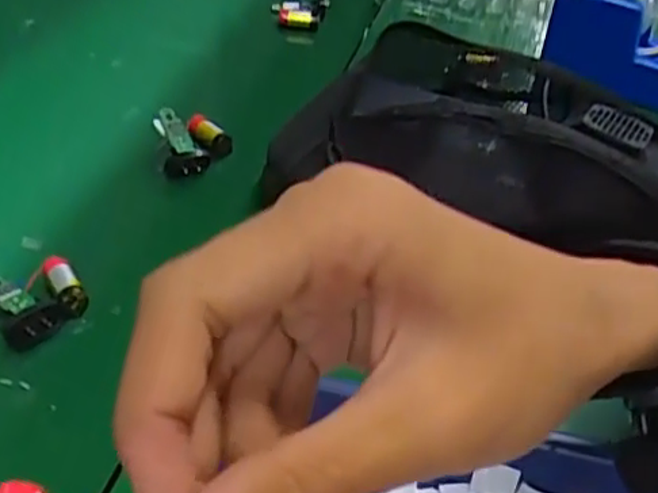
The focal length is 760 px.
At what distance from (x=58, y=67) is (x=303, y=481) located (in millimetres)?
600

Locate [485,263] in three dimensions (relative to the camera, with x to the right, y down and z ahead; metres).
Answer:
(0.034, 0.004, 0.166)

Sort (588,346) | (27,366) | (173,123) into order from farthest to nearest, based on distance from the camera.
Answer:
(173,123), (27,366), (588,346)

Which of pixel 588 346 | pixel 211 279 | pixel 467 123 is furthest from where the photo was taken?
pixel 467 123

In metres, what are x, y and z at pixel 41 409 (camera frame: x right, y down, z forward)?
(-0.148, 0.084, 0.391)

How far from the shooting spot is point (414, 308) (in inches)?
6.34

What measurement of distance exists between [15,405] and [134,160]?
0.726 ft

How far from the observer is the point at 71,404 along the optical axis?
0.396 m

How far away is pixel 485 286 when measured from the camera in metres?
0.163

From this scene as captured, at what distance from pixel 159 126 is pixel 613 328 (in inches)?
16.15

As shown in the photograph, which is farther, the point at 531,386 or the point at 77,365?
the point at 77,365

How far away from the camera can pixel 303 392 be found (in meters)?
0.198

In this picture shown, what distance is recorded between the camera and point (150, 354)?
144mm

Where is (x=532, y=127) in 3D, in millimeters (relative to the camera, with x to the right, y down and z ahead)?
(126, -73, 469)

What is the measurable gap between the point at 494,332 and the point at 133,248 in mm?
451

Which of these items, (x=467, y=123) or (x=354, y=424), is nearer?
(x=354, y=424)

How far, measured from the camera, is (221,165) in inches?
21.93

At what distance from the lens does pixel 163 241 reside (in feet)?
1.866

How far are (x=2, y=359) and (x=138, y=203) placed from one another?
0.187 metres

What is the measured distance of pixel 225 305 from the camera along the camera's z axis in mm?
149

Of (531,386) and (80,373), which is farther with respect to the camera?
(80,373)

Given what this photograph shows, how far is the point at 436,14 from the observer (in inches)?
29.22

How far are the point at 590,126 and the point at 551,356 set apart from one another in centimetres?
33.2
